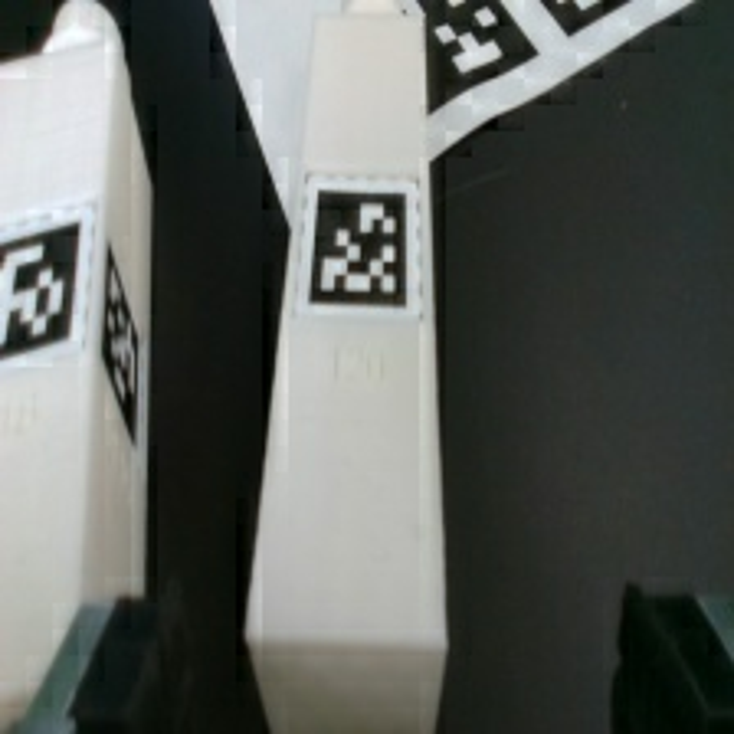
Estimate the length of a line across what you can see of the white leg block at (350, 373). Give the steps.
Actual size ≈ 2.9 cm
Edges: (276, 373), (434, 373)
Apparent size = 434 − 276 = 158 px
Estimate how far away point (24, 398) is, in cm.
9.2
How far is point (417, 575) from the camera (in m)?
0.081
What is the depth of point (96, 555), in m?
0.087
